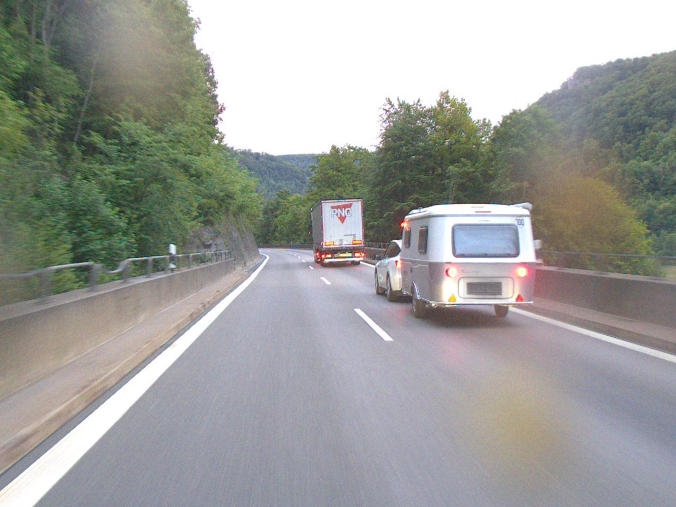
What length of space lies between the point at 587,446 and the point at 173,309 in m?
12.8

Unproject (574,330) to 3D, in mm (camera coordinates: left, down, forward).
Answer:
(-4101, 1269, 14404)

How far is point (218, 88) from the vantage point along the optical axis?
3084 inches

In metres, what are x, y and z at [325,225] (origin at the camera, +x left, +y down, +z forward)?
(0.72, -1.56, 48.89)

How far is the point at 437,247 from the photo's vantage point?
14900 millimetres

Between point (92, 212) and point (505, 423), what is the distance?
2539cm

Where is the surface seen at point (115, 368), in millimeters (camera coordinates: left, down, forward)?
(2508, 1237, 9161)

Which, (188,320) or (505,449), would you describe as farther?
(188,320)

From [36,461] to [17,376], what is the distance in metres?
2.18

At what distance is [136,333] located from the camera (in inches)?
507

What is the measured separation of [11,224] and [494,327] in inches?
899

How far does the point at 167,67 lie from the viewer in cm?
4614

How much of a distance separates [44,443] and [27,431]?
0.69 feet

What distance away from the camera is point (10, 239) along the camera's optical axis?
29.4 metres

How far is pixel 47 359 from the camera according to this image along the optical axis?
28.7ft

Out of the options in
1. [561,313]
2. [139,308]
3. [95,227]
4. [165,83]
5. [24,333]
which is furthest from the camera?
[165,83]

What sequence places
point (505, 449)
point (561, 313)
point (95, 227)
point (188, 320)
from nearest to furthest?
point (505, 449) → point (188, 320) → point (561, 313) → point (95, 227)

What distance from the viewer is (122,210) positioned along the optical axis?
113 feet

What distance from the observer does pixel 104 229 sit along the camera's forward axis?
100 feet

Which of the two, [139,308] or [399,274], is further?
[399,274]

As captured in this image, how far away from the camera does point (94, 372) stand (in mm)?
8934

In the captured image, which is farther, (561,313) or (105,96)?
(105,96)

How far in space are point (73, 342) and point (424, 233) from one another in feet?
26.9
